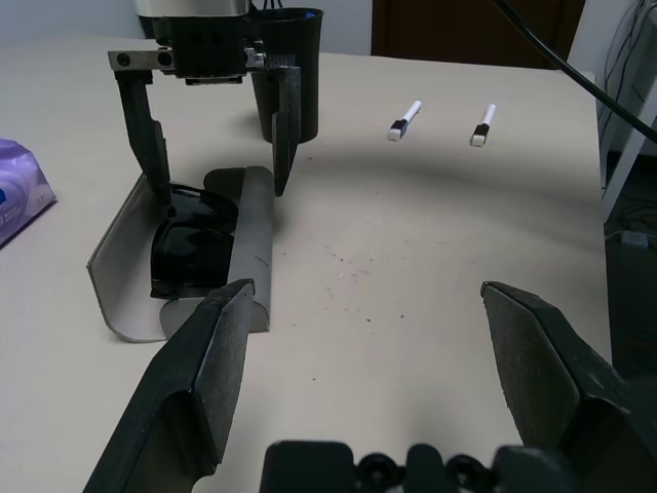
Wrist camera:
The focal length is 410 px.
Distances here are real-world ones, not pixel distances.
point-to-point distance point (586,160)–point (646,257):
54 in
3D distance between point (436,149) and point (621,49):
70 in
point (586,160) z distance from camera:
14 in
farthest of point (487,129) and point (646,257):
point (646,257)
